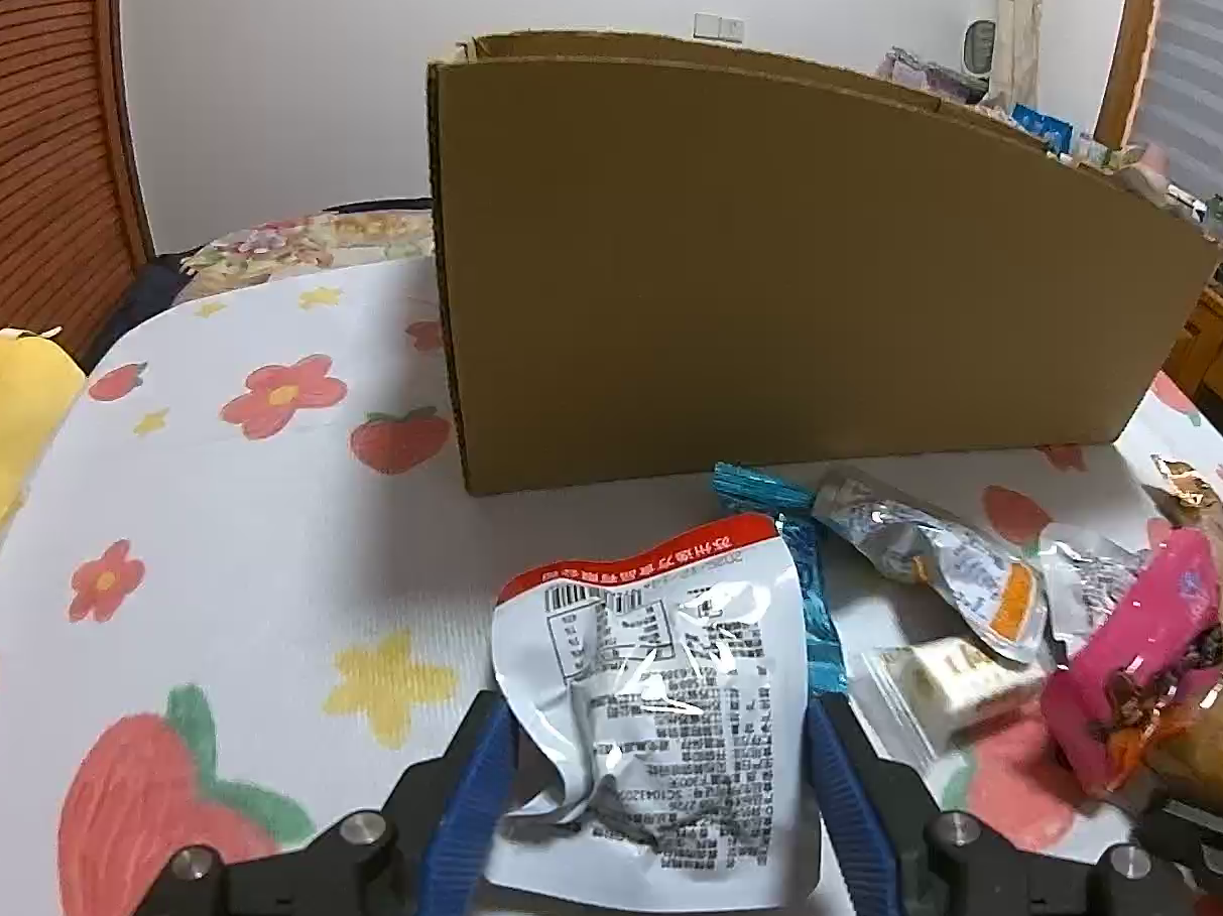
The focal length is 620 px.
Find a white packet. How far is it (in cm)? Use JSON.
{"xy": [655, 677], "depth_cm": 11.1}
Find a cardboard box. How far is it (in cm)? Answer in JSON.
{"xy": [700, 254], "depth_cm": 13.5}
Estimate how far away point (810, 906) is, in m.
0.112
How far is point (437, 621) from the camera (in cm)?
14.9
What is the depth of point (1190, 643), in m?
0.122
